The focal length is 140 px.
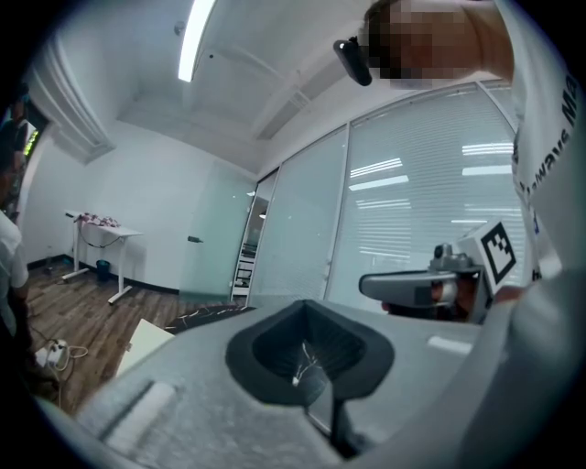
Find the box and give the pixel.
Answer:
(147, 340)

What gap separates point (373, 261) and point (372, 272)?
0.054 meters

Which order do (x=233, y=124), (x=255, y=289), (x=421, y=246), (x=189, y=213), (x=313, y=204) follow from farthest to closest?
1. (x=233, y=124)
2. (x=189, y=213)
3. (x=255, y=289)
4. (x=313, y=204)
5. (x=421, y=246)

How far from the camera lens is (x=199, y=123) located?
172.9 centimetres

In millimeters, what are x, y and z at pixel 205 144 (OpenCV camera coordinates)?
(-1585, -1524, 1861)

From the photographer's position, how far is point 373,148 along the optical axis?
0.761 m

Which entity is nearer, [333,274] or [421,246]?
[421,246]

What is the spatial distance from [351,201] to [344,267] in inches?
15.57

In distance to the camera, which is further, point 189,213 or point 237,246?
point 237,246

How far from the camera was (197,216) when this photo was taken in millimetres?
1757

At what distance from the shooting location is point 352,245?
730 mm

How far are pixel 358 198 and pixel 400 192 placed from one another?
240 millimetres

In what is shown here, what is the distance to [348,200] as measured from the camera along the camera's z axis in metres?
0.823

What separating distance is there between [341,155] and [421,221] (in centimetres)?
74.7

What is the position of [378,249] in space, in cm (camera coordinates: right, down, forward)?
(39.2, 8.0, 62.0)

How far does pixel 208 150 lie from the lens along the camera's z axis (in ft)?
6.258

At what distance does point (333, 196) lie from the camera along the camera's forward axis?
91.3cm

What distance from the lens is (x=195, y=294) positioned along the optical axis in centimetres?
172.5
